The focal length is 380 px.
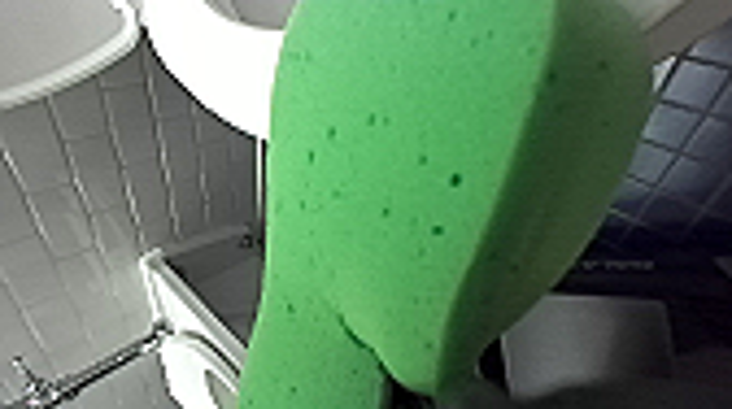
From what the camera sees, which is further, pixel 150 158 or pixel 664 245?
pixel 150 158

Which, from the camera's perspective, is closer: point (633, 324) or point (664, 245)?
point (633, 324)

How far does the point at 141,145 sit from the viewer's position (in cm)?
74.6

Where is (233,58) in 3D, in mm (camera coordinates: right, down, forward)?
(-95, -116, 293)

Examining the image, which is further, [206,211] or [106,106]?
[206,211]

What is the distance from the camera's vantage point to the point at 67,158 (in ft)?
2.165

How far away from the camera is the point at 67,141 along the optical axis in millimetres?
649

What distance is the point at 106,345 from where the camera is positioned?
88.8cm

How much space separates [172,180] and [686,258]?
2.936ft

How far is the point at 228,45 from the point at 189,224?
706 mm

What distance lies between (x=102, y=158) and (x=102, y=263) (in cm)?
23.3

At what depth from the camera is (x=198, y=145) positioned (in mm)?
837

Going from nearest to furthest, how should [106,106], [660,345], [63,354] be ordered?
[660,345] → [106,106] → [63,354]

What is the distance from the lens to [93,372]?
80.2cm

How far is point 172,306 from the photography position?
832 millimetres

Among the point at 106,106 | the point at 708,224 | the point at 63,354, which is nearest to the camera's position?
the point at 708,224

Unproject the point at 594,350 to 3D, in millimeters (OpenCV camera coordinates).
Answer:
(241, 144, 381)

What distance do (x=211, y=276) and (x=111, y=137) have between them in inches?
17.03

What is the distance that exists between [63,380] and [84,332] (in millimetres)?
101

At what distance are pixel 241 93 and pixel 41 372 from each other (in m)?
0.886

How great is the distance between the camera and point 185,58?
1.119ft

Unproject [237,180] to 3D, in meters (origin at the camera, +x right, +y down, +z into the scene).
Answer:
(-0.297, -0.069, 0.957)

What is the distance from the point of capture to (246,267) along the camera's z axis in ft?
3.442
